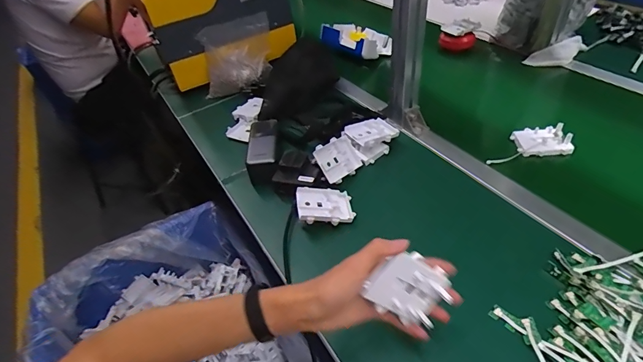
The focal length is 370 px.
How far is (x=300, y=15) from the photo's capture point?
0.906m

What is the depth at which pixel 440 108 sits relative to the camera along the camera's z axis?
3.567 feet

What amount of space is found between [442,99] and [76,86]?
3.956 ft

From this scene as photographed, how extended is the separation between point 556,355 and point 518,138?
383 millimetres

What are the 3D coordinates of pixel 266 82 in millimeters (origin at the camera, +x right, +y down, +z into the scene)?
(-126, -227, 849)

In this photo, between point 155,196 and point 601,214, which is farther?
point 155,196

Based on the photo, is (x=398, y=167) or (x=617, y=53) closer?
(x=398, y=167)

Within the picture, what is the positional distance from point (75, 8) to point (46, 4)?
0.258 feet

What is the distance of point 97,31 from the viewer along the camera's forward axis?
109.8cm

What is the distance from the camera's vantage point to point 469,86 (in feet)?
3.411

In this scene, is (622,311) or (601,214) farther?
(601,214)

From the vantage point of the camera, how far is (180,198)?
4.249 feet

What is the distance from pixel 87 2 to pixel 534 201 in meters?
1.180

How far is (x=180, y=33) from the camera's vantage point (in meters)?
0.775

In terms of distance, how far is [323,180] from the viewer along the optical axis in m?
0.610

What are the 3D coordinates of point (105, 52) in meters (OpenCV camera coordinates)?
(-0.694, -0.414, 1.187)

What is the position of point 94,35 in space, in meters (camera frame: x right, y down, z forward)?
(-0.679, -0.433, 1.102)

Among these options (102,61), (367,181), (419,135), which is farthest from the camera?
(102,61)

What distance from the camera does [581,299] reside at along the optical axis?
43.2 cm

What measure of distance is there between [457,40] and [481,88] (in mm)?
199

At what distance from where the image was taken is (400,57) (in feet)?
2.076

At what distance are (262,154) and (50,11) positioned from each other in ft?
3.073

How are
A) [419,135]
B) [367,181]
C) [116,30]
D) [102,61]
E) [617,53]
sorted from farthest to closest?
[102,61] → [116,30] → [617,53] → [419,135] → [367,181]
